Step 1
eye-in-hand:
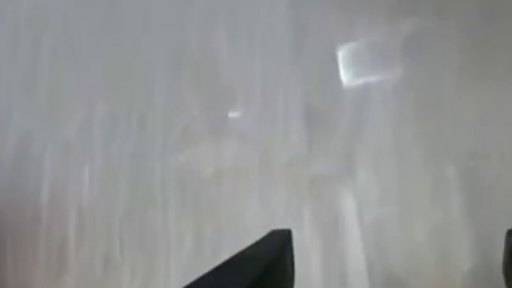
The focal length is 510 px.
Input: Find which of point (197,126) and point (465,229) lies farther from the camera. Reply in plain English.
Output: Point (197,126) is the more distant one.
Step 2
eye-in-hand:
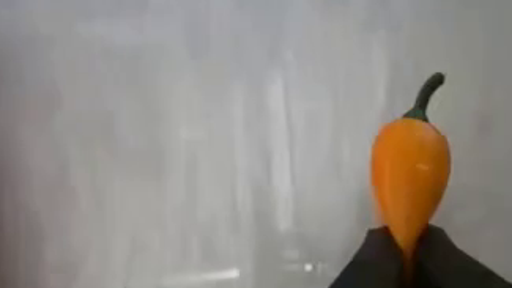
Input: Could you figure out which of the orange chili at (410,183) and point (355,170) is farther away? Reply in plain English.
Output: Point (355,170) lies farther out.
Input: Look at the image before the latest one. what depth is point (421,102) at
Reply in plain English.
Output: About 0.159 m.
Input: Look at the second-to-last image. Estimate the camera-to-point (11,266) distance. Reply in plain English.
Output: Its depth is about 0.209 m.
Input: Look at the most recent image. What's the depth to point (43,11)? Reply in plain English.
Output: Depth: 0.194 m.
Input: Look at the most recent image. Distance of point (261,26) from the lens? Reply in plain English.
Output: Maybe 0.172 m.
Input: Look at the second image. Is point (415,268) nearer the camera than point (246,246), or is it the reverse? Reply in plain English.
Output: Should be point (415,268).
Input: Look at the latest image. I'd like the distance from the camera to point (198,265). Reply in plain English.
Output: 0.168 m, roughly.
